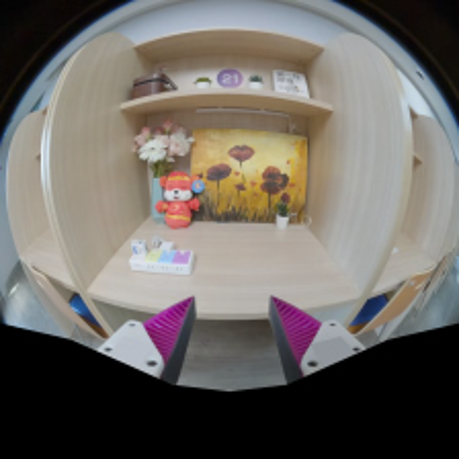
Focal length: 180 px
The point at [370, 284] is 4.4 cm above the tabletop.
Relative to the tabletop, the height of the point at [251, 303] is 0.0 cm.
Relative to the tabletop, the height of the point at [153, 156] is 29.9 cm.
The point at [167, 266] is 3.0 cm above the tabletop.
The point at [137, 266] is 2.1 cm above the tabletop.
